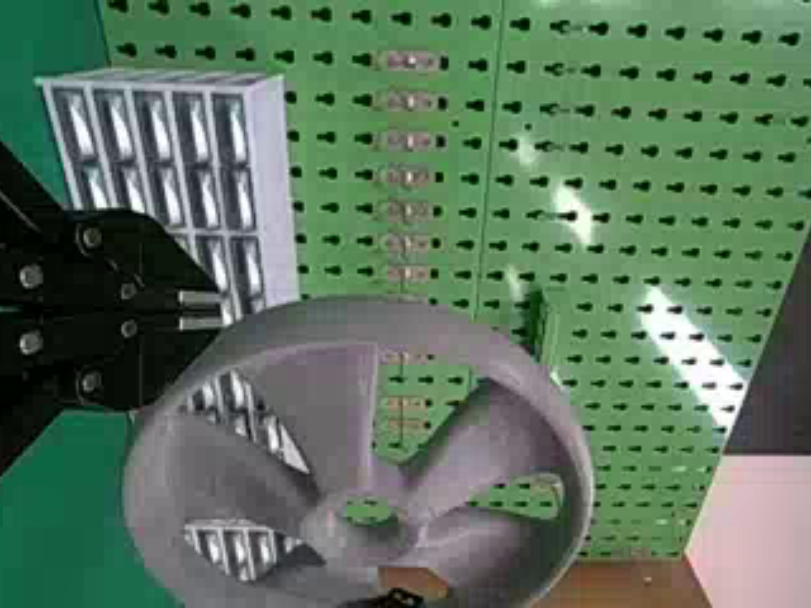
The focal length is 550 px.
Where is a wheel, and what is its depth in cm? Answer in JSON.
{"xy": [302, 348], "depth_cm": 26.8}
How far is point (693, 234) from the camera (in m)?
0.819
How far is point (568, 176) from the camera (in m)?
0.774
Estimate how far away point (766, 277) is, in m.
0.857
